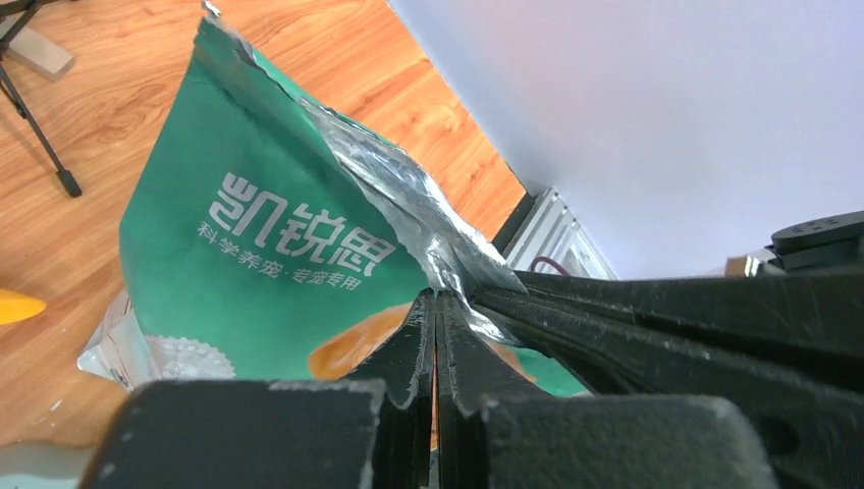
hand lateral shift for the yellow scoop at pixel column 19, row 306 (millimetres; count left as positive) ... 281
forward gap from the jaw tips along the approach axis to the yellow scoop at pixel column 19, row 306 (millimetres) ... 72
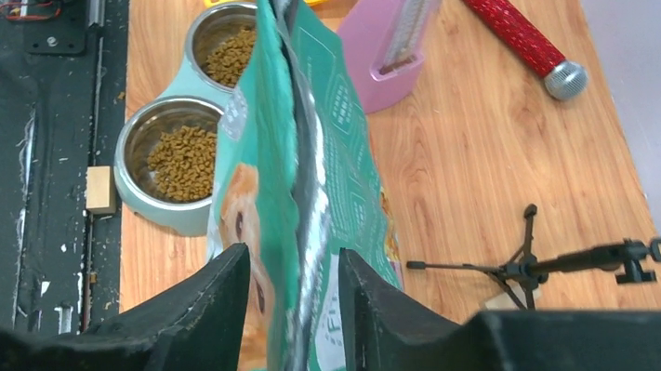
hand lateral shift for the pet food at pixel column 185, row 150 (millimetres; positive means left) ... 136
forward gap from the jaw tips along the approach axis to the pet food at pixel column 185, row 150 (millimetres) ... 261
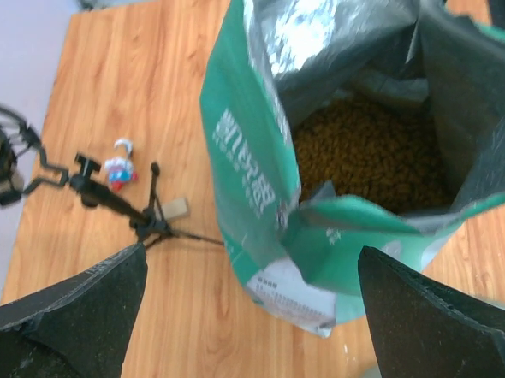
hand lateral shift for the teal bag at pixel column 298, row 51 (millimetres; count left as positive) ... -19
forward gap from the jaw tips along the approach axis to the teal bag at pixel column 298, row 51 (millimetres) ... 71
